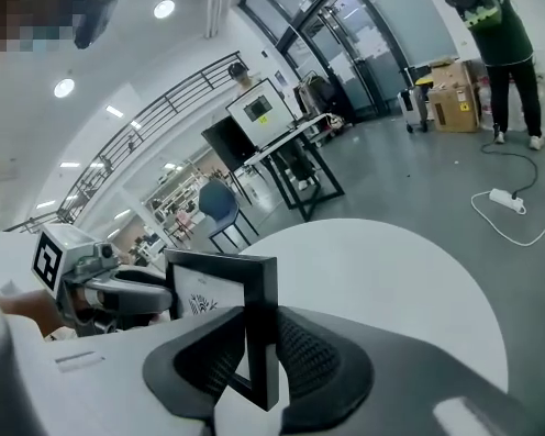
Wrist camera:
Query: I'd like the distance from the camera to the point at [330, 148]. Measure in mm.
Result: about 3071 mm
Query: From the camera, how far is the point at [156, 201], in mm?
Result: about 4374 mm
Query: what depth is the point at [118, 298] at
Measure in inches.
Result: about 4.7 in
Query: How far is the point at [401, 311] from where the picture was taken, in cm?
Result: about 14.5 cm
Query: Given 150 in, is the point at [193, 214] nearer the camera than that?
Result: nope
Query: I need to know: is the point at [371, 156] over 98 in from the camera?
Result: nope
